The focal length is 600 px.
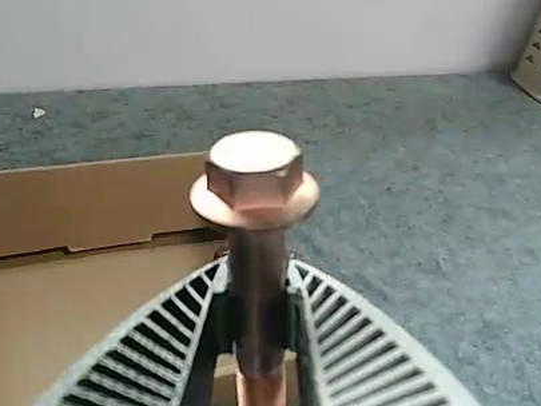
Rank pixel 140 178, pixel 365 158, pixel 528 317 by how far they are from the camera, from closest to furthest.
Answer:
pixel 140 178, pixel 528 317, pixel 365 158

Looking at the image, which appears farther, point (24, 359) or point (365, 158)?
point (365, 158)

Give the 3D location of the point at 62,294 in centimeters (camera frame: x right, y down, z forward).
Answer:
(-11.6, 5.1, 33.9)

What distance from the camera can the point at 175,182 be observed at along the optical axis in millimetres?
370

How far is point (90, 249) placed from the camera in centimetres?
36.5

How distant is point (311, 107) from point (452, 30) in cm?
17.8

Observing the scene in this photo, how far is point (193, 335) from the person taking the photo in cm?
10.6

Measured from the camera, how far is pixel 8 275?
342mm

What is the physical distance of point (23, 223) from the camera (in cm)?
34.1

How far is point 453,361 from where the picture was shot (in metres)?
0.354

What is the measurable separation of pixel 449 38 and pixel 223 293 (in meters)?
0.551

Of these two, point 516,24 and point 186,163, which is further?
point 516,24

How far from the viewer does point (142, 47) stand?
49.0 cm

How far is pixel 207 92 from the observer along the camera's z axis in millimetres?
525

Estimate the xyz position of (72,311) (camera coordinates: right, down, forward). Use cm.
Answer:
(-10.8, 5.9, 33.3)

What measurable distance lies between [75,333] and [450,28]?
1.510 feet

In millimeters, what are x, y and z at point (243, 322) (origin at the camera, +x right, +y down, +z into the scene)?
(-5, 23, 119)

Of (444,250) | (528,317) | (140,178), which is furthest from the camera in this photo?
(444,250)

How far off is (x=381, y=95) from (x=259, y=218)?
0.503m

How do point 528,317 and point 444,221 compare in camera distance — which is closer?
point 528,317

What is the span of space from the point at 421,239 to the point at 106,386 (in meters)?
0.363

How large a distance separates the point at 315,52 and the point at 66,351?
1.166 ft

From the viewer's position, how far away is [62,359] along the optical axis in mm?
309
